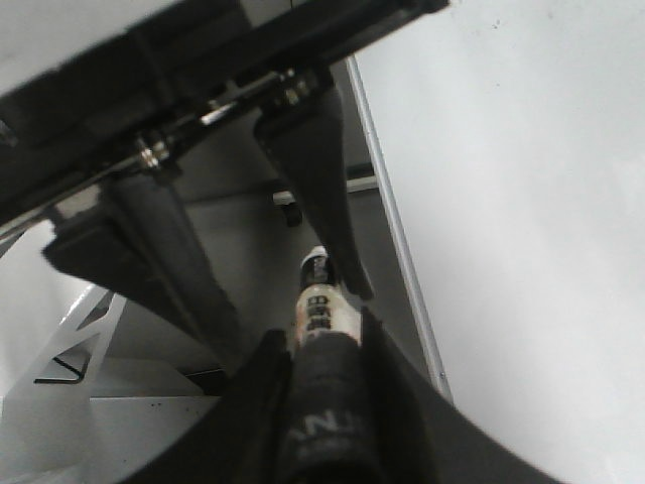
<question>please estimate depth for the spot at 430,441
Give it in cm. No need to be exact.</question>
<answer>7cm</answer>
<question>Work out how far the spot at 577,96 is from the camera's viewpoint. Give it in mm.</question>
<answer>355mm</answer>
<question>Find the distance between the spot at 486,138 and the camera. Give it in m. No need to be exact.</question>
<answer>0.42m</answer>
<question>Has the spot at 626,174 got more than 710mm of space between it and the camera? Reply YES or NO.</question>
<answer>NO</answer>
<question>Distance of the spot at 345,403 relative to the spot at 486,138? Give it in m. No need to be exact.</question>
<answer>0.38m</answer>
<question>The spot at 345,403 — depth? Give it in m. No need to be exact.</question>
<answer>0.08m</answer>
